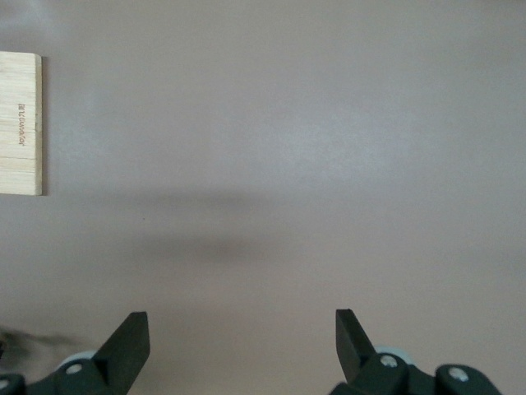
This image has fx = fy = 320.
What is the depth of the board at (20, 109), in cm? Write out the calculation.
Real size ≈ 23.8 cm
Endpoints: (20, 53), (20, 194)
Size in pixels = 194 - 53 = 141 px
Depth = focal length * real size / size in pixels = 320 * 23.8 / 141 = 54.0 cm
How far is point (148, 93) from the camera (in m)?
0.543
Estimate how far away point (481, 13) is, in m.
0.507
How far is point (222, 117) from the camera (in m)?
0.541
